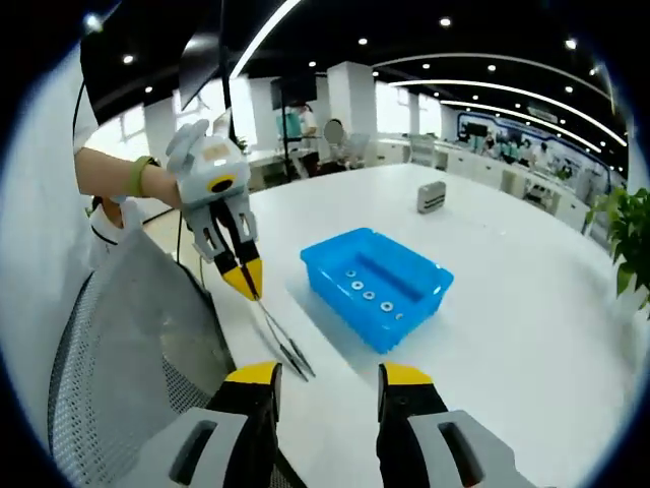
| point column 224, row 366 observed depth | 22.2 cm |
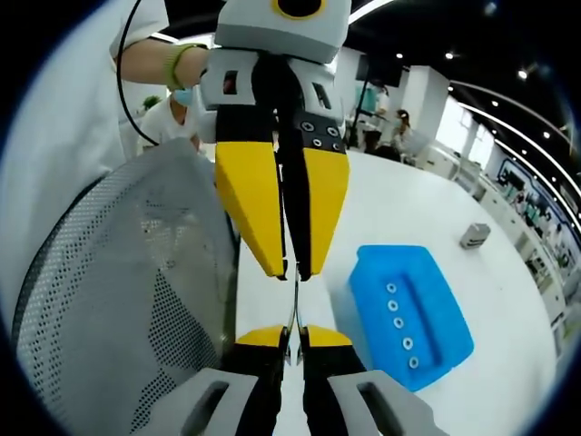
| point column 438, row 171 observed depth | 236.6 cm |
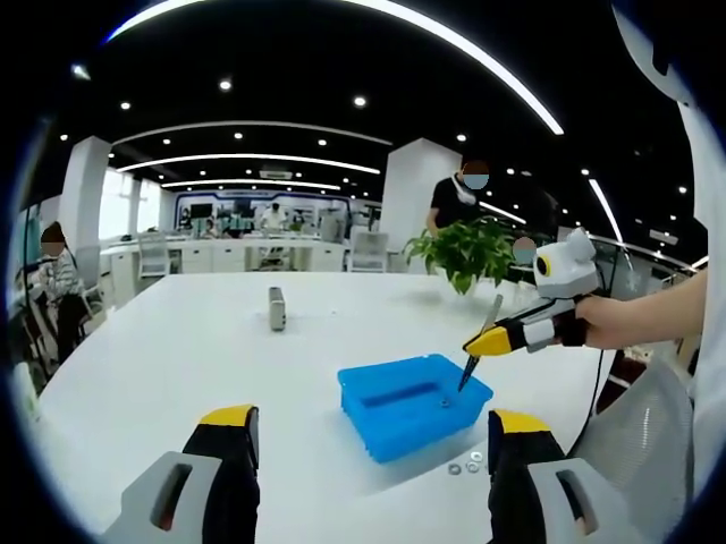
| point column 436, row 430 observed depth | 22.7 cm |
